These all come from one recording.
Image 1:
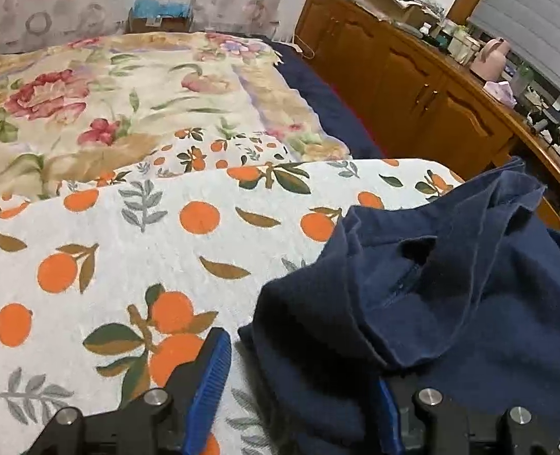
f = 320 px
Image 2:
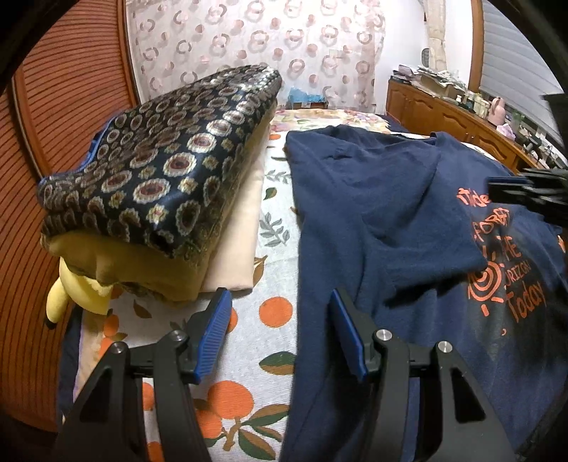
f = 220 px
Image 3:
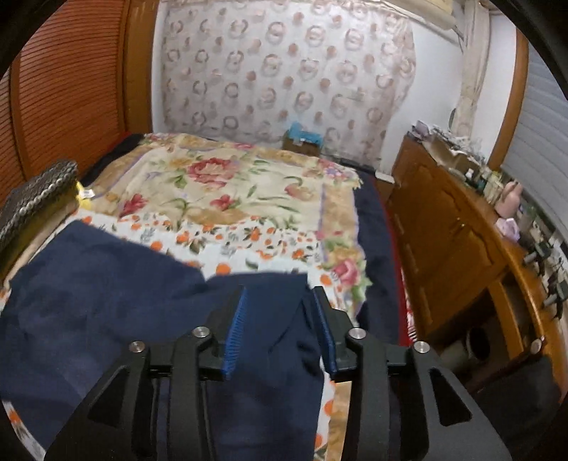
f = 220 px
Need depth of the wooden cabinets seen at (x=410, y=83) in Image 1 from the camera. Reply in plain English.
The wooden cabinets seen at (x=410, y=83) in Image 1 sits about 47.3 inches away.
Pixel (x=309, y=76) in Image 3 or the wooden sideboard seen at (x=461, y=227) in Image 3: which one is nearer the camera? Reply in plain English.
The wooden sideboard seen at (x=461, y=227) in Image 3 is closer to the camera.
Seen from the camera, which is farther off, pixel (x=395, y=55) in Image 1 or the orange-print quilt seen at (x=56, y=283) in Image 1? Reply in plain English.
It's pixel (x=395, y=55) in Image 1.
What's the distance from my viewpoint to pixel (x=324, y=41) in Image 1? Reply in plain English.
Roughly 64.6 inches.
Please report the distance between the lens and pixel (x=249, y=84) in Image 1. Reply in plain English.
It's about 33.9 inches away.
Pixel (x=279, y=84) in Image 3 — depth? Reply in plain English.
It's 60.8 inches away.
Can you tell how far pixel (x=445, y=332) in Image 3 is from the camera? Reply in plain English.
33.8 inches or so.
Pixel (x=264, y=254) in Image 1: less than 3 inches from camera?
No.
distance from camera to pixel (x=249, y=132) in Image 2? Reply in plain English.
It's 5.3 inches away.
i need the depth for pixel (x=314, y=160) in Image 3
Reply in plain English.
48.8 inches or so.
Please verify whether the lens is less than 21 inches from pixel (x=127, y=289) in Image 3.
Yes.
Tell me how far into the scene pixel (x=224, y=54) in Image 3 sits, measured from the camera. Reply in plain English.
The camera is 54.1 inches from pixel (x=224, y=54) in Image 3.
